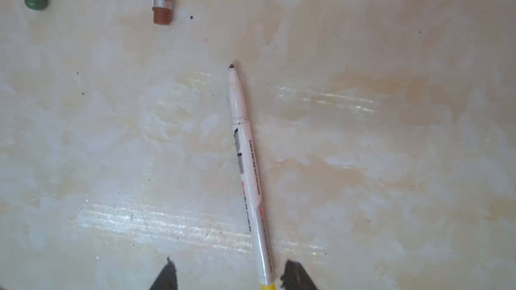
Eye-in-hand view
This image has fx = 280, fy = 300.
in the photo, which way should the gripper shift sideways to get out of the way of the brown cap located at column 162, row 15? Right
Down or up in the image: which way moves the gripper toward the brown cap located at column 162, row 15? Up
